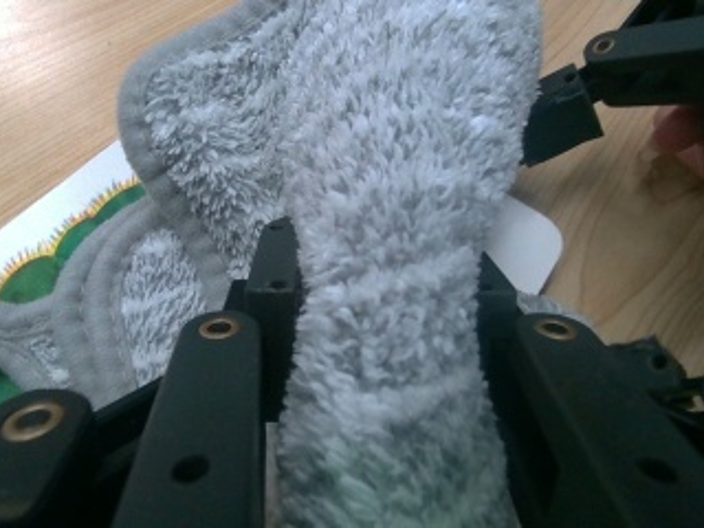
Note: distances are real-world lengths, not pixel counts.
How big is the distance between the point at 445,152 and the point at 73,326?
3.79 inches

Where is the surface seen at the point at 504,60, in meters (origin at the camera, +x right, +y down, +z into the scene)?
(0.028, -0.038, 0.090)

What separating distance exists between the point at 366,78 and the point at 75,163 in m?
0.117

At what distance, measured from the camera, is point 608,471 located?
50 mm

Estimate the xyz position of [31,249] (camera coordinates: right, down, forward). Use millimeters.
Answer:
(-82, -4, 118)

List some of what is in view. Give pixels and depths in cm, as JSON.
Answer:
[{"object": "grey fluffy cloth", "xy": [392, 166], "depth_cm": 8.2}]

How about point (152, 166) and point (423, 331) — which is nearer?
point (423, 331)

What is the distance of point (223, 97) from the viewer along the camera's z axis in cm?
11.8

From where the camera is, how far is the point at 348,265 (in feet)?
0.259

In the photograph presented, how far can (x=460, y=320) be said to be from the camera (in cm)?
7.8

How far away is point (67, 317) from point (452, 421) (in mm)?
96

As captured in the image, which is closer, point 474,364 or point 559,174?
point 474,364

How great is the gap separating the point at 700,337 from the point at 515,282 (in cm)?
5.7

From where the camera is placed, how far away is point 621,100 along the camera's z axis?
0.135 metres

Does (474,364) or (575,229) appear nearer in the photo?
(474,364)

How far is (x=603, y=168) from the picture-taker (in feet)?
0.543

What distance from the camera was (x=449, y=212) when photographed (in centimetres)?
8.2

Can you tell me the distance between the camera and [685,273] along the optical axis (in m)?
0.148
